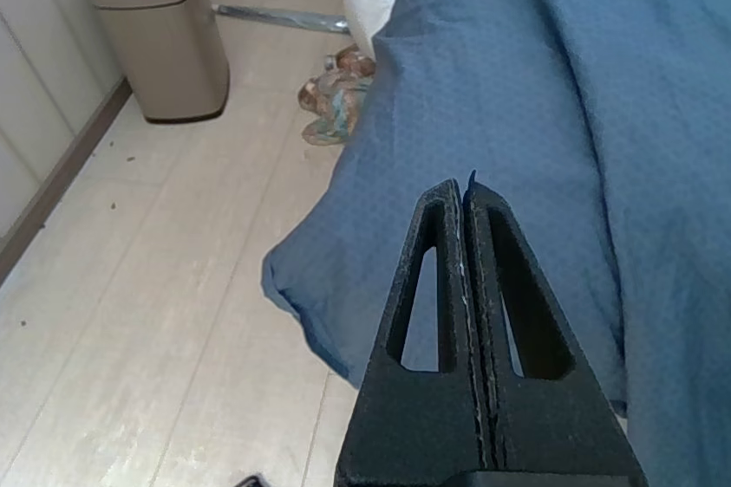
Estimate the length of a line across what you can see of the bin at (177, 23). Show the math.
Real size ≈ 21.1 cm
Edge pixels: (111, 43), (214, 12)
Size in pixels = √((214 - 111)² + (43 - 12)²) = 108 px
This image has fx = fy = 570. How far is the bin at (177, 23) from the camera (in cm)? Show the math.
Depth = focal length × real size / size in pixels = 570 × 21.1 / 108 = 111.4 cm
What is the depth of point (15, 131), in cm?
102.9
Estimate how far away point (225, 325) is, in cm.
96.4
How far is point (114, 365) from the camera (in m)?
0.92
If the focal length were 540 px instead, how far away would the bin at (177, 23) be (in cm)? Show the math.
Depth = focal length × real size / size in pixels = 540 × 21.1 / 108 = 105.5 cm
